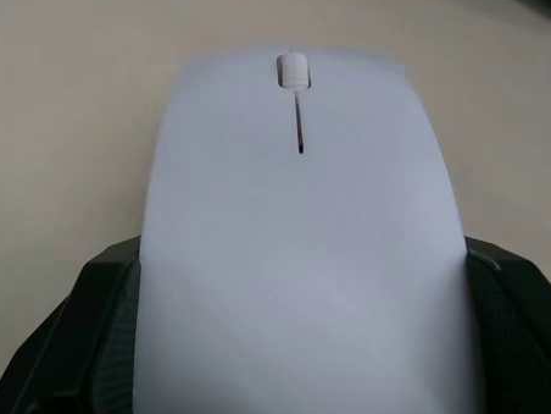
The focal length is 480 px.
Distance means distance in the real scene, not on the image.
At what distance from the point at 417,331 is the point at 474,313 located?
0.48 inches

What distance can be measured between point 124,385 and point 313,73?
76mm

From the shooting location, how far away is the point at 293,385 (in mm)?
69

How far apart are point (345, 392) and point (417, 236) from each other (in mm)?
29

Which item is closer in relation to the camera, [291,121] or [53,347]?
[53,347]

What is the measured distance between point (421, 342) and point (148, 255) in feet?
0.147

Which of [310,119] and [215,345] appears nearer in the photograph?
[215,345]

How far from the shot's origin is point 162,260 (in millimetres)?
77

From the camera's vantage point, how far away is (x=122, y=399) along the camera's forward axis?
0.067 meters

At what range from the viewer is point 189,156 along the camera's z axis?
0.090m

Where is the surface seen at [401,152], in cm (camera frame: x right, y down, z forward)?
(2.4, -1.1, 9.4)

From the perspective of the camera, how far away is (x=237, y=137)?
3.68 inches

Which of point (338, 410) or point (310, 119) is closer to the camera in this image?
point (338, 410)

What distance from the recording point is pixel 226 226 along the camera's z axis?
0.080 m

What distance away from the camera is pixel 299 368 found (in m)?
0.069

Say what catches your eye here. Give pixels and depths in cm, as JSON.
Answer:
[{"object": "mouse", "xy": [298, 202], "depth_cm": 8.3}]

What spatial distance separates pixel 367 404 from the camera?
0.069 meters

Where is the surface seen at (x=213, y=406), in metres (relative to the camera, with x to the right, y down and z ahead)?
(-0.009, 0.028, 0.068)
